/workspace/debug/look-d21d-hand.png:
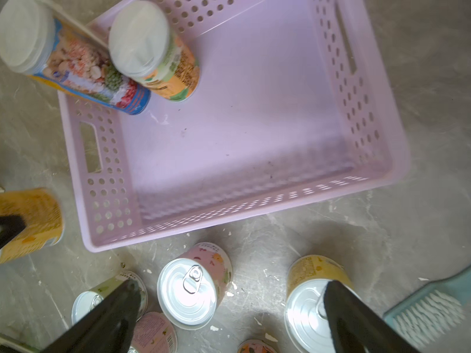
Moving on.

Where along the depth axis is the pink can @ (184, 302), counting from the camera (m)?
0.226
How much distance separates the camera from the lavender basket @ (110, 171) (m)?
0.294
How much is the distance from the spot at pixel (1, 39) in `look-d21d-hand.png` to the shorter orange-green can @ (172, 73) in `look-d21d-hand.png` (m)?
0.162
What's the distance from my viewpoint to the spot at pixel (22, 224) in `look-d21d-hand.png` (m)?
0.207
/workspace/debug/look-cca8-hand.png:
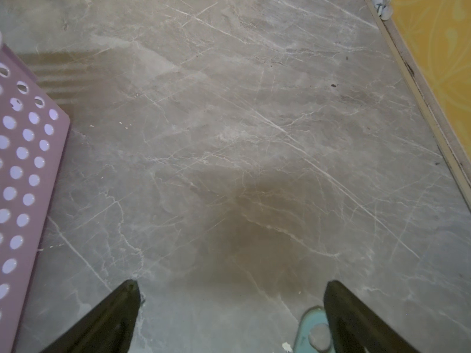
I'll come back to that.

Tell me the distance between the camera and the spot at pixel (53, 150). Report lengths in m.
0.167
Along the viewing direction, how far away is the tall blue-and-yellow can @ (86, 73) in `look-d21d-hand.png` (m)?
0.220
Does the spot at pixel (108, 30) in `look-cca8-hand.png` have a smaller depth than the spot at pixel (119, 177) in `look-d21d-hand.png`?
Yes
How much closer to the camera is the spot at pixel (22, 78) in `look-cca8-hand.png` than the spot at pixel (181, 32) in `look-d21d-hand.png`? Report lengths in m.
0.134
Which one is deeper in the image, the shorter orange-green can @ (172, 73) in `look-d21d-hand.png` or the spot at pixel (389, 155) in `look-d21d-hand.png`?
shorter orange-green can @ (172, 73) in `look-d21d-hand.png`
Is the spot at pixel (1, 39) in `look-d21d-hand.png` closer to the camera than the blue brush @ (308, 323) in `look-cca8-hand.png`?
No
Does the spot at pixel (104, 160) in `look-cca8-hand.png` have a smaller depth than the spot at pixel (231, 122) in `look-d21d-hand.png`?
Yes
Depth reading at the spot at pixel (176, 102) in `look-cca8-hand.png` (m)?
0.215
